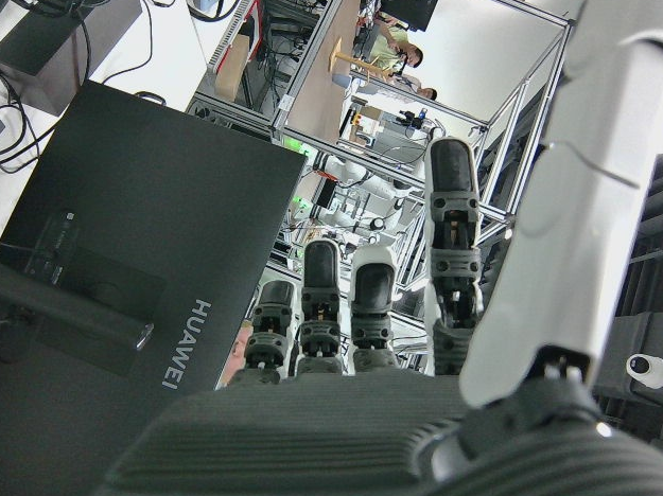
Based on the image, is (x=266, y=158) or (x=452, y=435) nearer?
(x=452, y=435)

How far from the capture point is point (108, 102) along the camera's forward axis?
64.0 centimetres

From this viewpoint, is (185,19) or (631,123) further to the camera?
(185,19)

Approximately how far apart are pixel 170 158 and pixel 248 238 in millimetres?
144

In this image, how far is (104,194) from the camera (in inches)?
23.98

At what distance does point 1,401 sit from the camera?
22.42 inches

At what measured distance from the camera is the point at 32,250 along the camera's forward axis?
595mm

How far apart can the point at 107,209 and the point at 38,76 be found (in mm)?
187

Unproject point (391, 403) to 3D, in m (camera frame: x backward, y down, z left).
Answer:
(-0.090, 0.029, -0.011)

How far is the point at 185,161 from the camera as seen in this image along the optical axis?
0.62 metres

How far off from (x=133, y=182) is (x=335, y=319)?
456 mm

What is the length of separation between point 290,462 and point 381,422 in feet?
0.06

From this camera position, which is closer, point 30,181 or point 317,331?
point 317,331

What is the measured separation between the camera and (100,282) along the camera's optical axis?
58.7cm

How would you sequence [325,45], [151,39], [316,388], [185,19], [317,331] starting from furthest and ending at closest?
[325,45]
[185,19]
[151,39]
[317,331]
[316,388]

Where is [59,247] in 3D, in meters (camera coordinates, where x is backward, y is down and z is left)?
(-0.598, -0.001, 0.330)

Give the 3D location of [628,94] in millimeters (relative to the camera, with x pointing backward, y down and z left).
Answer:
(-78, -24, -47)

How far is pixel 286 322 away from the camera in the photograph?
21.0 centimetres

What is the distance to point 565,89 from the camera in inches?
3.43

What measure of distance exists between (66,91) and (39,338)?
1.083 ft

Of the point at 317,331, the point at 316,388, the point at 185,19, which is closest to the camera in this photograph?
the point at 316,388

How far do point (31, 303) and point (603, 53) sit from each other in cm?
55.7

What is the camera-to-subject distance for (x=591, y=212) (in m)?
0.08
